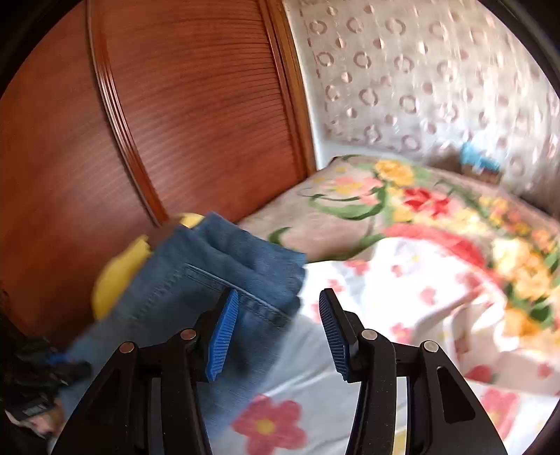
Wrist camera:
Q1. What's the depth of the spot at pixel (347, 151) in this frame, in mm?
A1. 1627

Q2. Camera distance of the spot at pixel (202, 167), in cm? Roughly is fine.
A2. 63

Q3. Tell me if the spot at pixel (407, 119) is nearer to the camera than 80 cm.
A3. No

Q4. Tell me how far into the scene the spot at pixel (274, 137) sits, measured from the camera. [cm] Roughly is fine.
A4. 81

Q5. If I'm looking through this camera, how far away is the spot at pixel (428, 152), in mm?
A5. 1164

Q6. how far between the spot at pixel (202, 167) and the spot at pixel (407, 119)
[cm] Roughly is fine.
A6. 136

